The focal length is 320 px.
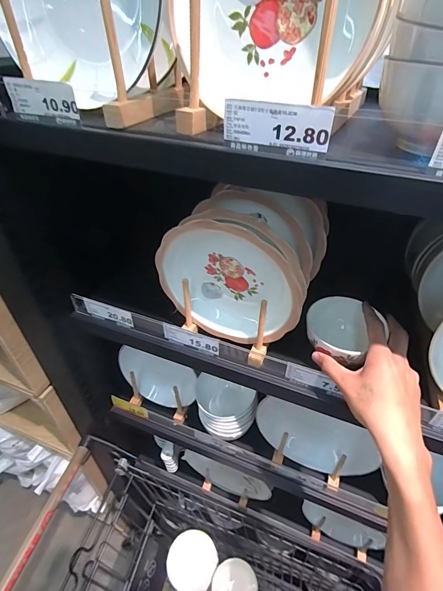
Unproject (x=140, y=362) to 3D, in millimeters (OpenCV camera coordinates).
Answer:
(-181, 151, 732)

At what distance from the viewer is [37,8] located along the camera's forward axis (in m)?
0.335

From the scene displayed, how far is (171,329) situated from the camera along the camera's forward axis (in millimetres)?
491

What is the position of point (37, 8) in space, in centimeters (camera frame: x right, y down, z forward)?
(-19.2, -30.0, 33.5)

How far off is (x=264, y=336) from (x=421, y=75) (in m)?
0.329

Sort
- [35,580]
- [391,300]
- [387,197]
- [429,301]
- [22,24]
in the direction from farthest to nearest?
1. [35,580]
2. [391,300]
3. [387,197]
4. [429,301]
5. [22,24]

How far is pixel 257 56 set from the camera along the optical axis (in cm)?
29.3

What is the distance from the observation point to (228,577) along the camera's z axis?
2.695 ft

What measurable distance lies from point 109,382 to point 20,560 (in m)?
0.338

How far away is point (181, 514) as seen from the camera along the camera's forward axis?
899mm

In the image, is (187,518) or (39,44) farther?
(187,518)

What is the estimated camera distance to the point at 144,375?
0.741 m

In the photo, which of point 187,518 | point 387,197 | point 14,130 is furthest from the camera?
point 187,518

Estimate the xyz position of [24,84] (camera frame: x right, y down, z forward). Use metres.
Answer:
(-0.205, -0.219, 0.335)

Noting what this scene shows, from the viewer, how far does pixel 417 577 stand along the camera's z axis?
0.955ft

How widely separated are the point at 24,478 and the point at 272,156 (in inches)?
64.75

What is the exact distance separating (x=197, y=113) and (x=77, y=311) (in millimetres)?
393

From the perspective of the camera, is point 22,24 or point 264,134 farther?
point 22,24

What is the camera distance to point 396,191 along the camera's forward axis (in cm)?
52.0

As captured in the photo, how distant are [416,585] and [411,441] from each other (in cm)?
11.8

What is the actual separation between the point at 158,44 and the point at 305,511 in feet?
3.098

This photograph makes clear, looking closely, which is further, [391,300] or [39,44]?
[391,300]

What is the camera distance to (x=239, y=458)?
65.8 centimetres
